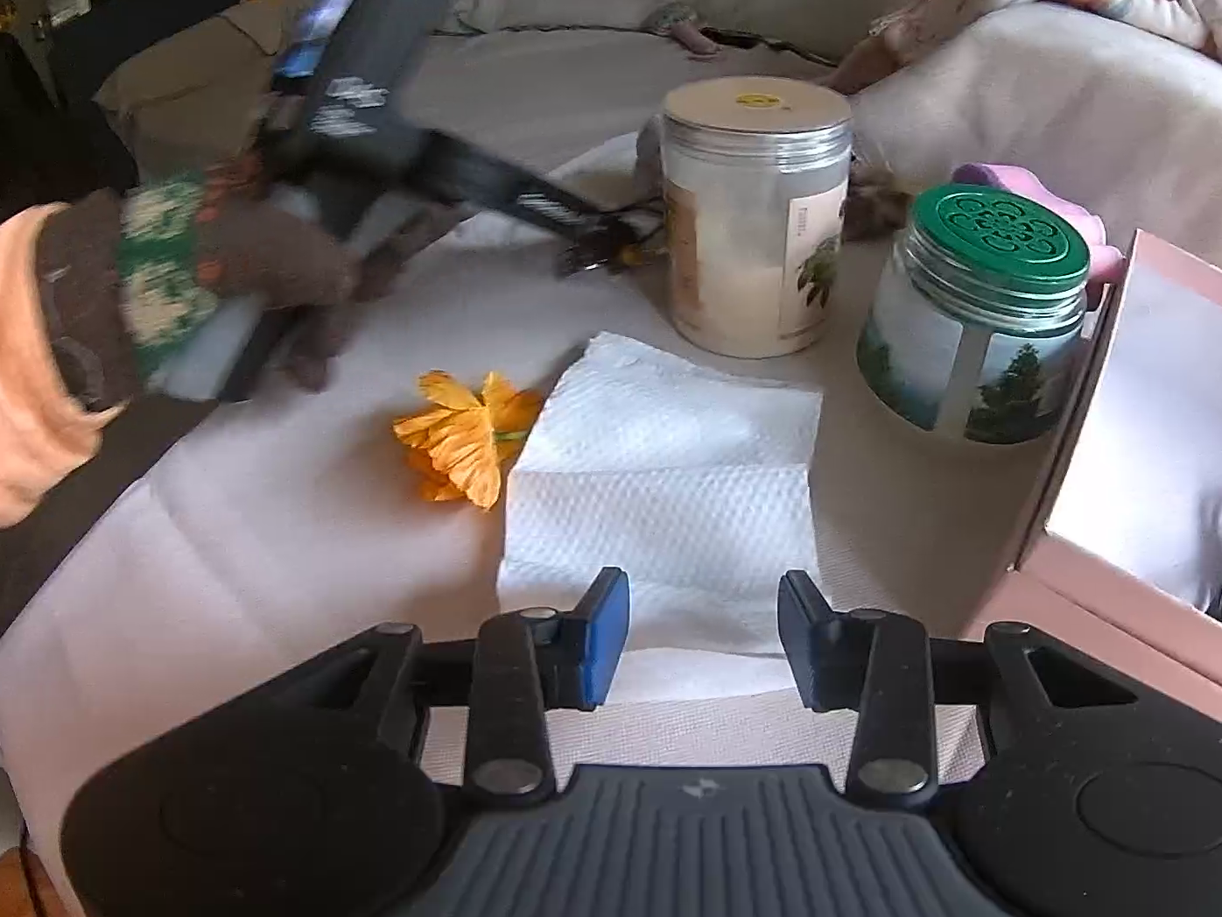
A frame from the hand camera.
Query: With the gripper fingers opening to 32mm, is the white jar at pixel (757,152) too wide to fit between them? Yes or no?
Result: yes
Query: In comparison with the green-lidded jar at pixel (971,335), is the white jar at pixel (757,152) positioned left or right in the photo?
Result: left
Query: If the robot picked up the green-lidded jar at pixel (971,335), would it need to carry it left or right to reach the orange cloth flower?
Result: left
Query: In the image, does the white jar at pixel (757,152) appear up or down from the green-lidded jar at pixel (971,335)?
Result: up
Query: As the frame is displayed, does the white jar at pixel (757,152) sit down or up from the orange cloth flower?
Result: up
